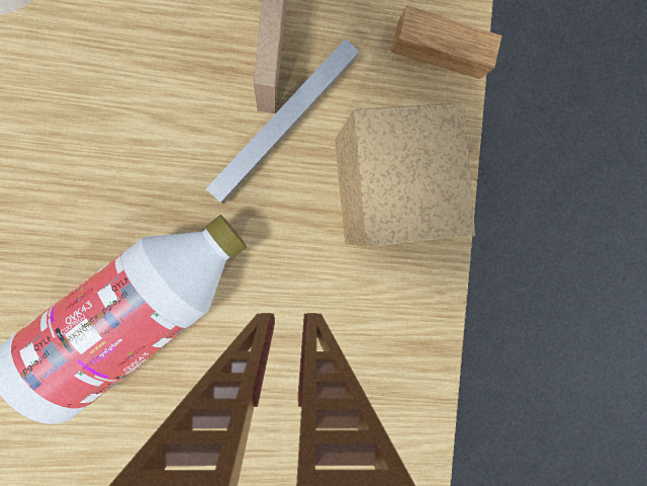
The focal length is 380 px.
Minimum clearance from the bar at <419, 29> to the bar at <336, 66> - 3.3 cm
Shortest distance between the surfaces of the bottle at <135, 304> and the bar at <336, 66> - 1.4 cm
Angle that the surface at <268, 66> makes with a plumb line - 90°
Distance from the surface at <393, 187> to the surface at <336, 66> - 12.0 cm
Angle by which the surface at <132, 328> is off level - 21°
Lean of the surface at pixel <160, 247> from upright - 39°
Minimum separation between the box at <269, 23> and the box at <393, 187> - 5.2 cm
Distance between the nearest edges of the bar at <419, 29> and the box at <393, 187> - 6.0 cm
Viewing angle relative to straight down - 7°
